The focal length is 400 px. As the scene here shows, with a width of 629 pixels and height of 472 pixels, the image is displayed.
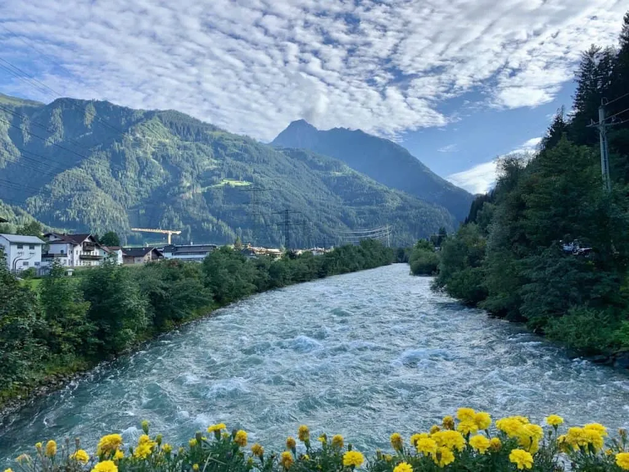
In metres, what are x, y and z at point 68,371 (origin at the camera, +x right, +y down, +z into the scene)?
(-10.89, 5.99, 17.91)

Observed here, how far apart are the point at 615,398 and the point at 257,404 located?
37.6 ft

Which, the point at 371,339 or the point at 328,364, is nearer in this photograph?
the point at 328,364

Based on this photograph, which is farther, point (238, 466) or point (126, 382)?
point (126, 382)

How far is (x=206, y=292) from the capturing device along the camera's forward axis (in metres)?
33.7

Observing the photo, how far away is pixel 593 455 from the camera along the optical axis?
145 inches

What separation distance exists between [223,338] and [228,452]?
2168cm

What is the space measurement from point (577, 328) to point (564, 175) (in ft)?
27.6

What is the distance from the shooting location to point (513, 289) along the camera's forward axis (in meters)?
25.7

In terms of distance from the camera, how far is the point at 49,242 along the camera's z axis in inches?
2901

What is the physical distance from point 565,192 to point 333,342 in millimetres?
14966

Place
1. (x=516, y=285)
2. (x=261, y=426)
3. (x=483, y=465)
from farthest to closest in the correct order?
1. (x=516, y=285)
2. (x=261, y=426)
3. (x=483, y=465)

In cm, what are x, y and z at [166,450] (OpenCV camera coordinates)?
(-141, 205, 386)

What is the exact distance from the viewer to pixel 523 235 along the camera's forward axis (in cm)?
2627

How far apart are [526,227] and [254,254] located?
52.9 metres

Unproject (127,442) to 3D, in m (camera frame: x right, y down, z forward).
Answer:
(-5.10, 5.64, 11.03)

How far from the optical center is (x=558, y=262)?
20.8m

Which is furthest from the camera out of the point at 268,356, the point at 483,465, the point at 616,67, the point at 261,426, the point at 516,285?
the point at 616,67

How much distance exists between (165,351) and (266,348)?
5660 millimetres

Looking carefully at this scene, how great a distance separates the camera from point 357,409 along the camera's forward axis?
12.7 m

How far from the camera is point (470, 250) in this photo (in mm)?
39094

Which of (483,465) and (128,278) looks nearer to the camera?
(483,465)

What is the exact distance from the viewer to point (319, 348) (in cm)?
2098
